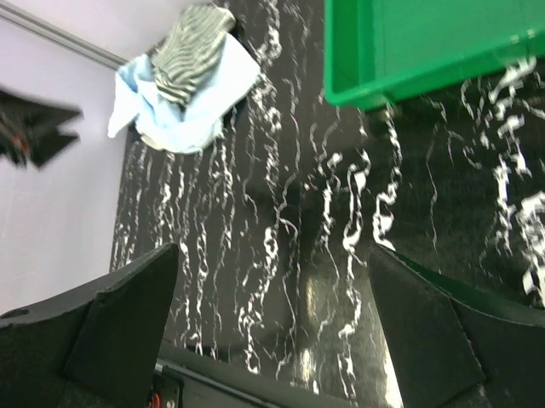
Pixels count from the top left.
In this picture, how far from the camera is point x=201, y=270? Answer in centimeters. Tell me briefly.
=> About 57.6 cm from the camera.
So which is further, point x=199, y=68 or point x=96, y=388? Tell me briefly.
=> I'd go with point x=199, y=68.
Is point x=212, y=42 farther from the camera than point x=261, y=149, or is it the other way around? Tell me briefly.
=> Point x=212, y=42.
What is the distance between point x=269, y=204 and point x=201, y=270, measured point to point? Answer in centimeters. Tell me briefly.
=> That's roughly 18.4 cm.
